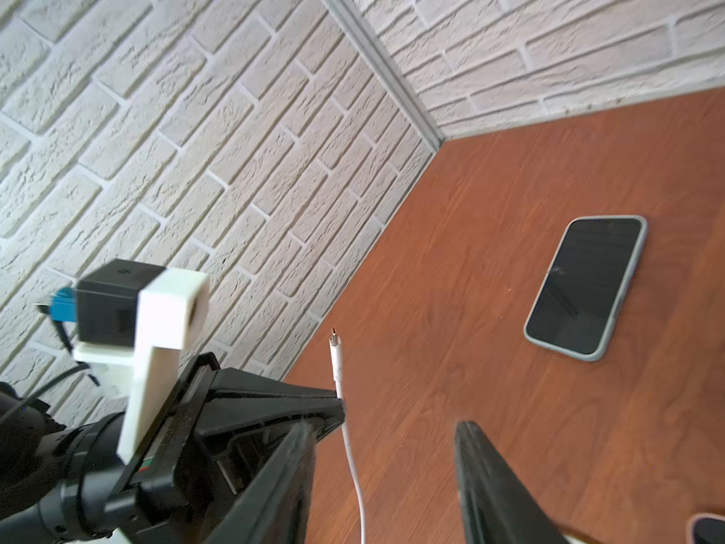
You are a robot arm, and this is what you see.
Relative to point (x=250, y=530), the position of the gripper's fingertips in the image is higher.
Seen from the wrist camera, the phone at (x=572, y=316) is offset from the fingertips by 18.5 centimetres right.
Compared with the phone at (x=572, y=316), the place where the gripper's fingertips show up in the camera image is lower.
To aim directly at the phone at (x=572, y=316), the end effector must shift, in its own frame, down.
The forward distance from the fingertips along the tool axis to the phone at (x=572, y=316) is 19.3 centimetres.
